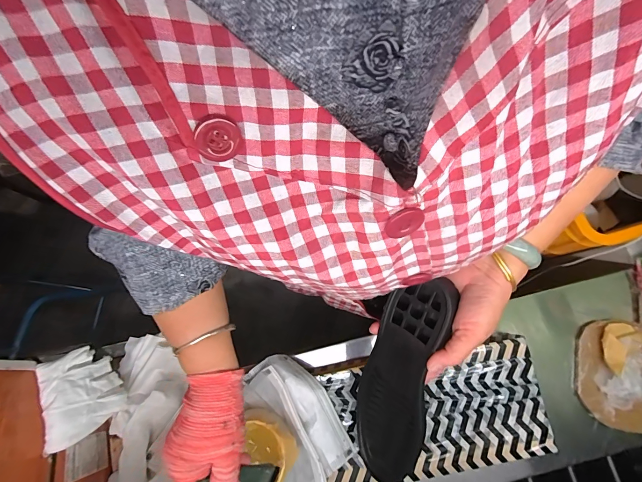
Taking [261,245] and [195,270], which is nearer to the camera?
[261,245]

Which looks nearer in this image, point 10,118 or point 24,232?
point 10,118

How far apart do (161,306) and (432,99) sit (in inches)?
11.04

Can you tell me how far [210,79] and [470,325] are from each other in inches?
11.19

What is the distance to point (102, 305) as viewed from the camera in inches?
45.39

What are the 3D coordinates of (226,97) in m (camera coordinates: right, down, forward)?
(-0.046, -0.070, 0.155)

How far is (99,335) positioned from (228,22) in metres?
1.32

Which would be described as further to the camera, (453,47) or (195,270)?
(195,270)

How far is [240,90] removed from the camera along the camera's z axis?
15.2 cm

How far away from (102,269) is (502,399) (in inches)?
54.99

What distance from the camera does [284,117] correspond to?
161mm

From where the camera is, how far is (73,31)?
133 mm

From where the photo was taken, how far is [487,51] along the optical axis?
124 millimetres

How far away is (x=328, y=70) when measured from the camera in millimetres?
161

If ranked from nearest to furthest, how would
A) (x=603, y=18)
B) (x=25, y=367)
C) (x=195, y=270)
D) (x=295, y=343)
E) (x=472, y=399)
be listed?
(x=603, y=18)
(x=195, y=270)
(x=25, y=367)
(x=472, y=399)
(x=295, y=343)

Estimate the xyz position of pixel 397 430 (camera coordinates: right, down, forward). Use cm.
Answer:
(8.6, 21.3, 35.9)

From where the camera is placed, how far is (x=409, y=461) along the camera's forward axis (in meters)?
0.34

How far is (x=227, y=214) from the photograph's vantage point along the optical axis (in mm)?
181

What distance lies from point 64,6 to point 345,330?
1.08 meters

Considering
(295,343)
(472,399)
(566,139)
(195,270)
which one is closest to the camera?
(566,139)

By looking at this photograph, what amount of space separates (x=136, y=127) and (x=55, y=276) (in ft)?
4.41

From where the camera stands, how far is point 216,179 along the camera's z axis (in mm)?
175

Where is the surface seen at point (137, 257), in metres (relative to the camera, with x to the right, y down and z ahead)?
(-0.161, 0.014, 0.280)
